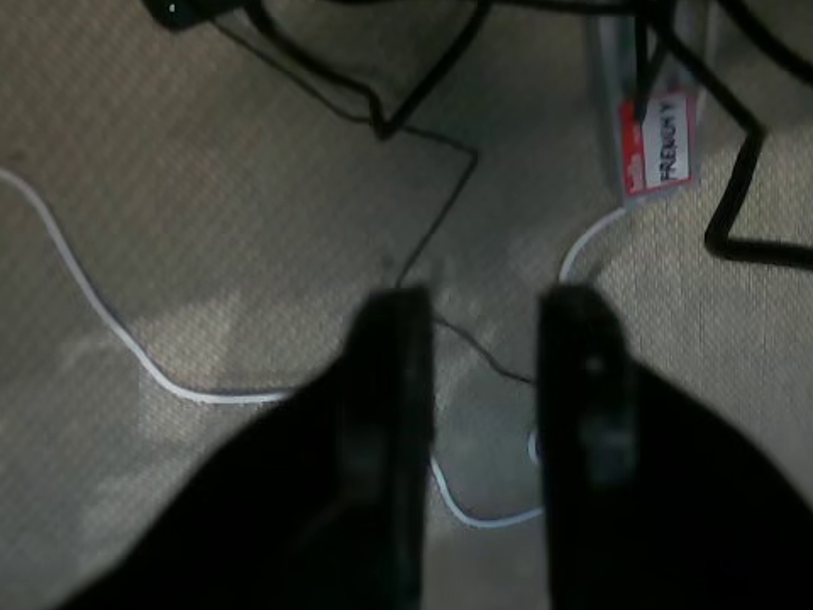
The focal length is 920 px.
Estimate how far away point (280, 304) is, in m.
0.512
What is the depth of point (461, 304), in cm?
53.2
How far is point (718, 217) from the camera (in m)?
0.515
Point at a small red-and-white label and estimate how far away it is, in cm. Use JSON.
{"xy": [654, 144], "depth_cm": 48.0}
